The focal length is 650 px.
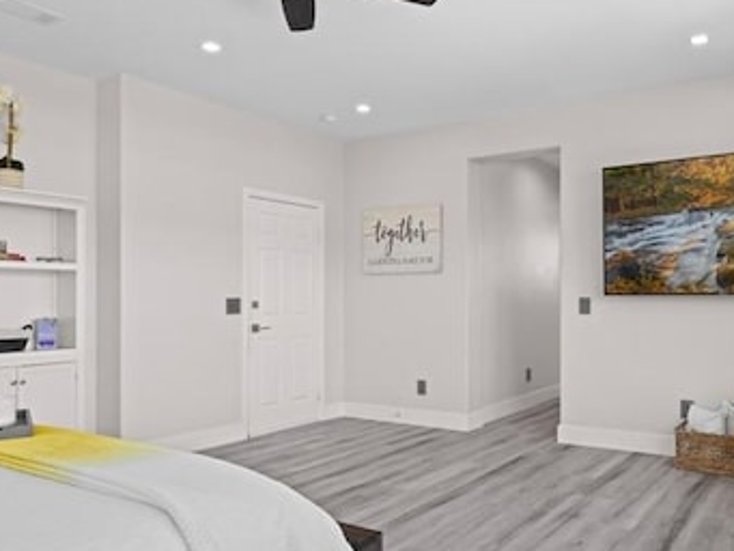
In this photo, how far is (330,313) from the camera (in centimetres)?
613

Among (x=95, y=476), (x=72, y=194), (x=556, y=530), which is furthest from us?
(x=72, y=194)

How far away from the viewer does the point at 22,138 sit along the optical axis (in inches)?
174

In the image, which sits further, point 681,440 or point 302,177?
point 302,177

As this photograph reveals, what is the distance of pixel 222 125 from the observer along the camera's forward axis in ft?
17.3

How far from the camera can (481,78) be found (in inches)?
171

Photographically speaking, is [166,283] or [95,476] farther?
[166,283]

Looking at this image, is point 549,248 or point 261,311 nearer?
point 261,311

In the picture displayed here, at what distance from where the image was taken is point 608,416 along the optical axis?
4.50 meters

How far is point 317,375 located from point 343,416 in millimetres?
469

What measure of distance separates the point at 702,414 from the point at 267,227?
3673mm

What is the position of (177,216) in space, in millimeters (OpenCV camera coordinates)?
(-1323, -423, 4951)

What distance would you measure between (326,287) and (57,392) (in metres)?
2.48

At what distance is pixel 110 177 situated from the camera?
15.3 feet

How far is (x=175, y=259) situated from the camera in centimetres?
493

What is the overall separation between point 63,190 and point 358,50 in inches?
85.3

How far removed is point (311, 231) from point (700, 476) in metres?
3.79

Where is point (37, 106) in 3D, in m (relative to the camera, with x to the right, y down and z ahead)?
(-2.04, -1.07, 4.51)

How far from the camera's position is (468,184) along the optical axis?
17.7 feet

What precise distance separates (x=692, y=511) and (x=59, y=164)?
438 cm

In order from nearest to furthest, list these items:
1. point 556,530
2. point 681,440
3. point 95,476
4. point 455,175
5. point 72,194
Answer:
point 95,476, point 556,530, point 681,440, point 72,194, point 455,175

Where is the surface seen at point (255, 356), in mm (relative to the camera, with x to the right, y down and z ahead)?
(-869, 658, 5442)

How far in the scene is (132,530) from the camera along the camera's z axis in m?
1.36
